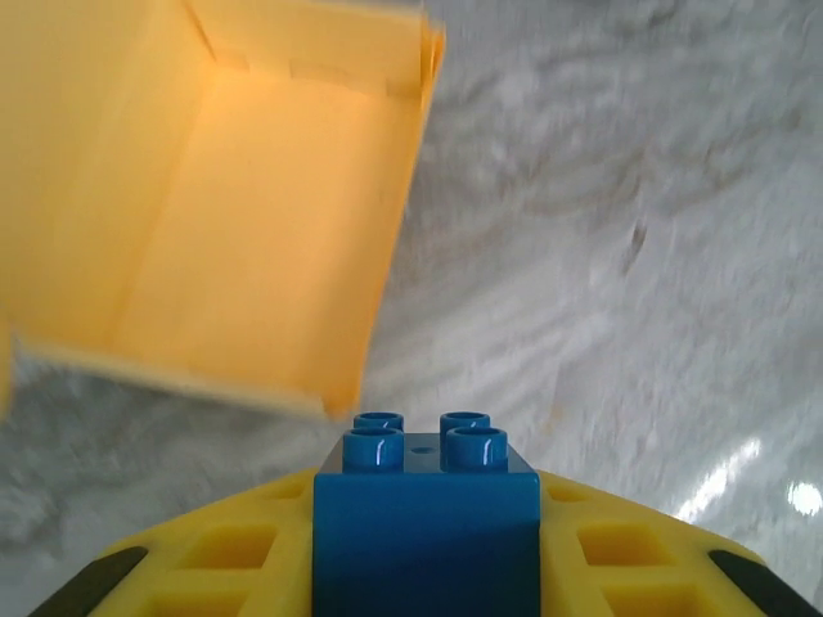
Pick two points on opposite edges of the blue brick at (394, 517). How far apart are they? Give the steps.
True size: about 2.9 cm
Opposite edges: (314, 517), (539, 517)
Size in pixels = 539 - 314 = 225 px
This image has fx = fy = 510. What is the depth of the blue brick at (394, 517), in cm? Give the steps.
Depth = focal length * true size / size in pixels = 510 * 2.9 / 225 = 6.6 cm
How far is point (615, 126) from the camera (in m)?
0.228
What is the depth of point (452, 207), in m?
0.216
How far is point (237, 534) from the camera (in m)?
0.067
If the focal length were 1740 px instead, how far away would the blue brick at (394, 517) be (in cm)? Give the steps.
Depth = focal length * true size / size in pixels = 1740 * 2.9 / 225 = 22.4 cm
